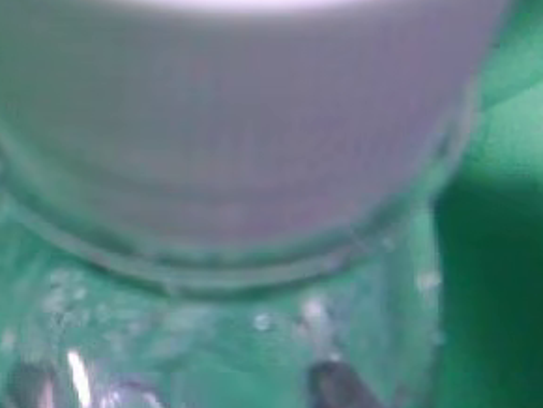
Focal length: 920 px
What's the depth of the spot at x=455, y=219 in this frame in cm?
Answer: Approx. 43.2cm.
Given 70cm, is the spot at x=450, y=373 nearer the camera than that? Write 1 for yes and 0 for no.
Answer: 1
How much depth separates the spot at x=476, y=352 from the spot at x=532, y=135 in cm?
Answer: Approx. 6.2cm.
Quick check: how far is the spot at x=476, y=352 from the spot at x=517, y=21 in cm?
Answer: Approx. 19.3cm.
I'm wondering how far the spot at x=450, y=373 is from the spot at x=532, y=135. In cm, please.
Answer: Approx. 13.3cm.
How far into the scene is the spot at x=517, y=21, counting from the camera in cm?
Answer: Approx. 50.0cm.
